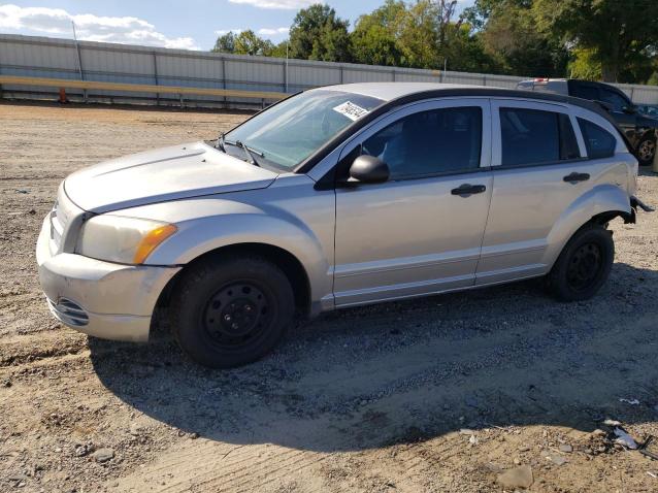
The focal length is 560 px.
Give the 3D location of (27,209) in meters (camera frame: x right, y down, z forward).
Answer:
(-3.80, -0.46, 7.11)

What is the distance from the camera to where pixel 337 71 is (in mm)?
28719

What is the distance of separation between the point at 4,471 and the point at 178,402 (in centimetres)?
94

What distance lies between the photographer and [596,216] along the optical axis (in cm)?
511

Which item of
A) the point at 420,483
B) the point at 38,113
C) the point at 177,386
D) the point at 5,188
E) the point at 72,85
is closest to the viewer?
the point at 420,483

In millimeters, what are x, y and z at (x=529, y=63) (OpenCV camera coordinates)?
(20870, -19047, 58782)

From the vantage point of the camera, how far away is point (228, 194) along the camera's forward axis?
3527 millimetres

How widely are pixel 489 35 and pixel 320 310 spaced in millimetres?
59329

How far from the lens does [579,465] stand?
10.0 feet

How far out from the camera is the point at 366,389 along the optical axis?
12.0 feet

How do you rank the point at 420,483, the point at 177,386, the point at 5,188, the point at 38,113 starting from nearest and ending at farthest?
the point at 420,483 → the point at 177,386 → the point at 5,188 → the point at 38,113

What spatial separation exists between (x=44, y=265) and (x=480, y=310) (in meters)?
3.45

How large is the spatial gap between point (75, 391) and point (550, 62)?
64.6 meters

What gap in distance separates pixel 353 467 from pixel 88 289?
1801mm

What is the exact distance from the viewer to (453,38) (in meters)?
55.5

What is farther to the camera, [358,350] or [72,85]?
[72,85]

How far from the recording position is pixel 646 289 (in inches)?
225

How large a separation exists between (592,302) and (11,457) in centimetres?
479

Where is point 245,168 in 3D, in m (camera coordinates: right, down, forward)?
(-0.57, -0.54, 3.88)

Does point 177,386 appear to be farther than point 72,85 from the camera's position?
No

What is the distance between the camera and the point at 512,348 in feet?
14.2

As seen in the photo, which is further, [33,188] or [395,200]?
[33,188]

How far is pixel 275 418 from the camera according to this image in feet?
10.9
